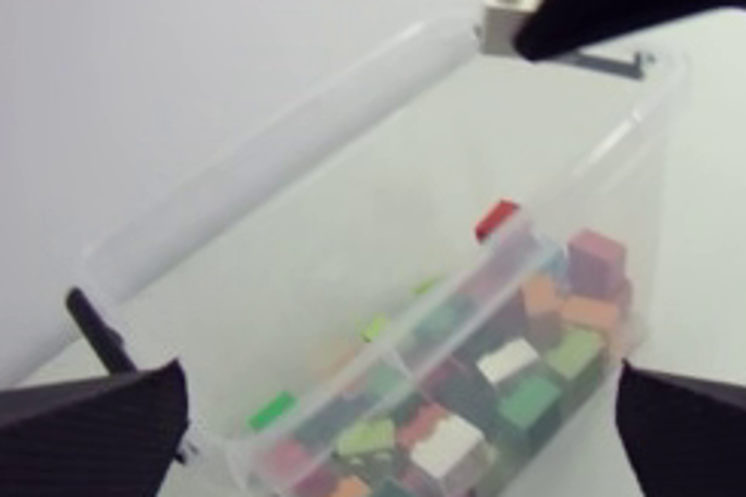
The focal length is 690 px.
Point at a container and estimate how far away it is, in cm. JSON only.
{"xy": [398, 346], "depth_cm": 21.8}
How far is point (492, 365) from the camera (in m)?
0.28
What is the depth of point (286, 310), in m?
0.40
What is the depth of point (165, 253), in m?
0.34
